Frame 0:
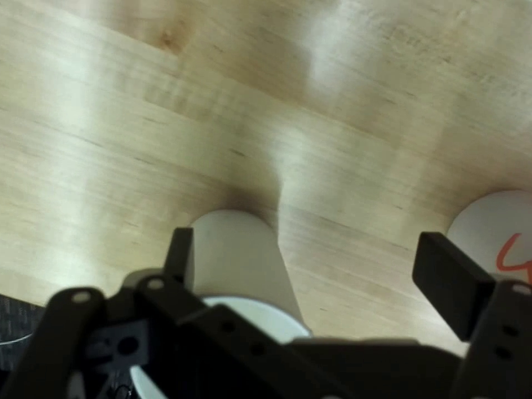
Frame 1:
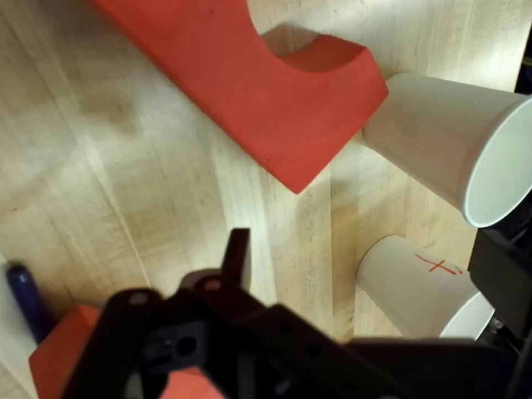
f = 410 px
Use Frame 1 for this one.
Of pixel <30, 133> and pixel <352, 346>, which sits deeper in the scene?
Looks like pixel <30, 133>.
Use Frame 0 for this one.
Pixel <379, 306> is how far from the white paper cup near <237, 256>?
My estimate is 13.1 centimetres.
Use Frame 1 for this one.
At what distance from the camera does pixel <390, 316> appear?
I'd say 32.4 centimetres.
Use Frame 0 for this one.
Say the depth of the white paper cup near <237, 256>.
It's 17.0 centimetres away.
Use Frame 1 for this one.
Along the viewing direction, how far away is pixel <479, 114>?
It's roughly 19.5 centimetres from the lens.
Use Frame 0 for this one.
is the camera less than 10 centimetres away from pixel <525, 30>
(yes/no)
No
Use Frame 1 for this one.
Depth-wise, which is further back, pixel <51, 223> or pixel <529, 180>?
Pixel <529, 180> is the more distant one.
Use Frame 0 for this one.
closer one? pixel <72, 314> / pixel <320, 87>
The nearer one is pixel <72, 314>.
